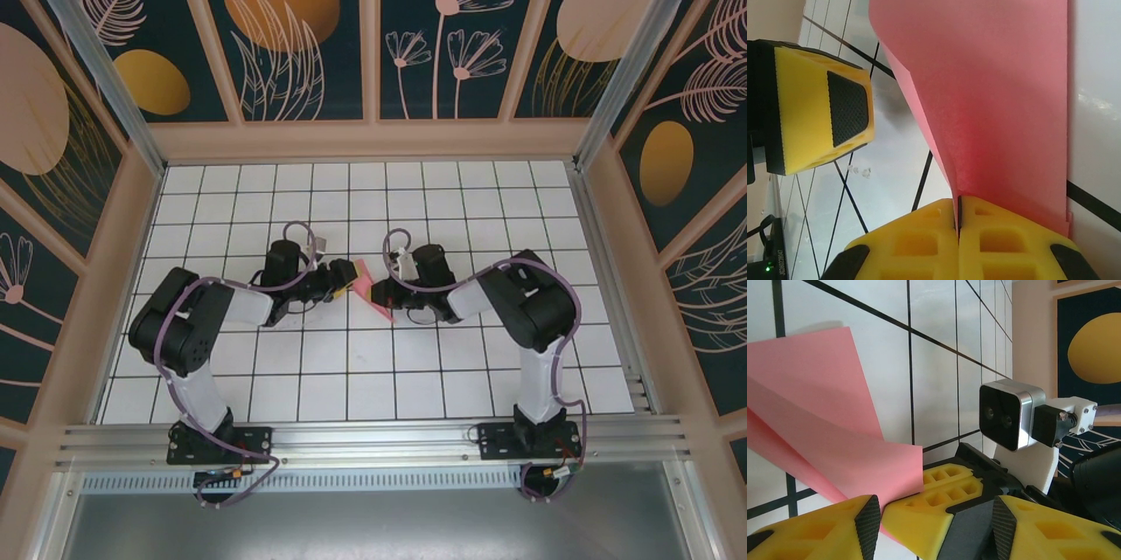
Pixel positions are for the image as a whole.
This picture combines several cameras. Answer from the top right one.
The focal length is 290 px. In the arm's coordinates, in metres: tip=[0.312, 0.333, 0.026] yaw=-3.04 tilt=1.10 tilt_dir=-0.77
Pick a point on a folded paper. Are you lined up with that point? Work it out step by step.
Folded paper: at (989, 75)
Where the gripper would land if it went straight down: (986, 211)
Gap right in the picture ≈ 0.008 m
Gap up in the picture ≈ 0.047 m
Picture right, in the arm's axes = (cos(yaw), sin(yaw)) = (cos(-3.04), sin(-3.04)) = (-0.995, -0.101)
Picture up, in the arm's axes = (-sin(yaw), cos(yaw)) = (0.101, -0.995)
Move = gap right × picture right + gap up × picture up = 0.008 × (-0.995, -0.101) + 0.047 × (0.101, -0.995) = (-0.003, -0.048) m
Goal = tip + move = (0.312, 0.333) + (-0.003, -0.048) = (0.309, 0.285) m
Distance to move = √((-0.003)² + (-0.048)²) = 0.048 m
Lined up (within 0.02 m)? 0.048 ≥ 0.02, so no
